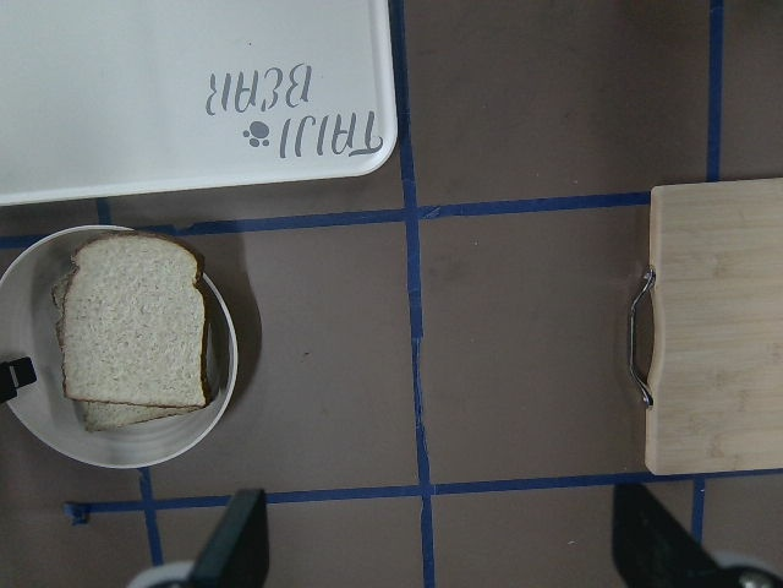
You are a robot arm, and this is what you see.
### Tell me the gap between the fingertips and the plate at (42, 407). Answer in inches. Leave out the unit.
16.9

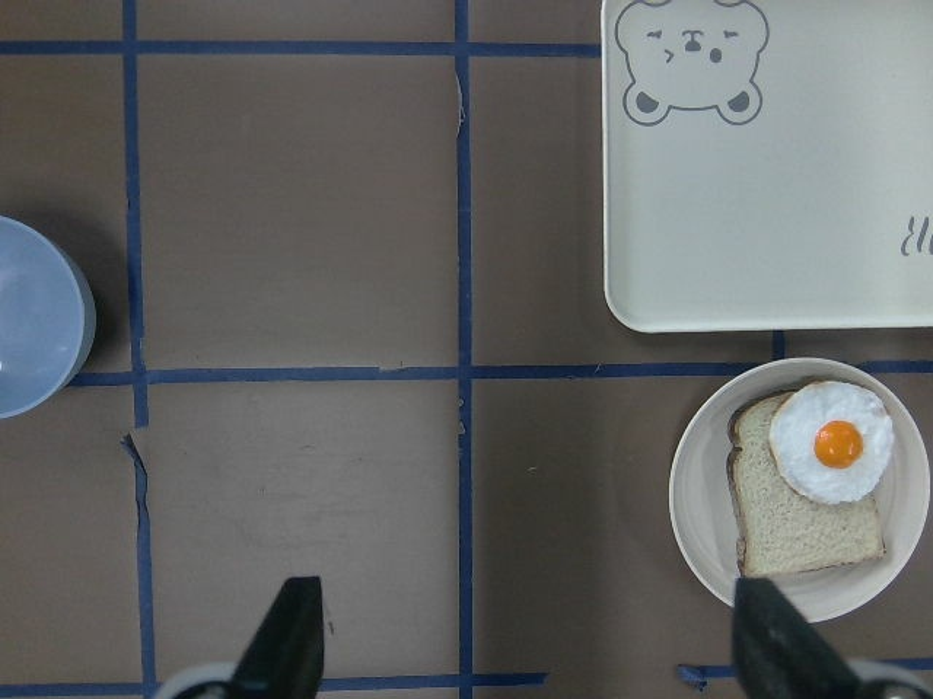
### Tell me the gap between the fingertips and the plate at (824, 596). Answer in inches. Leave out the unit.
17.6

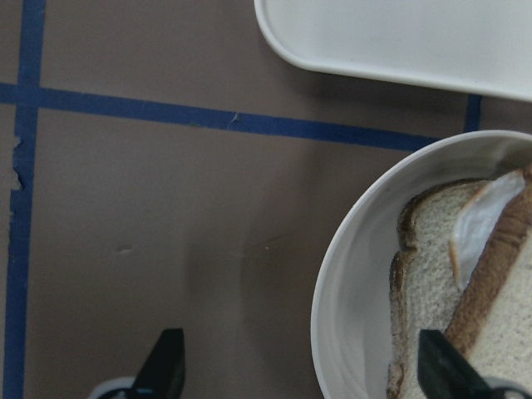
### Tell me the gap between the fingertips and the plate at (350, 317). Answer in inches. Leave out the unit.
2.6

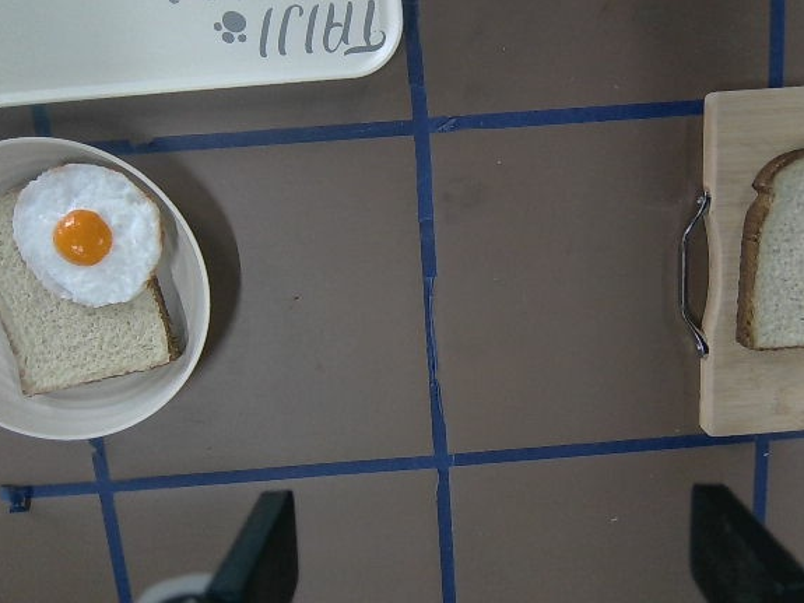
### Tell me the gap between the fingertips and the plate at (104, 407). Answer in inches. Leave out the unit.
14.6

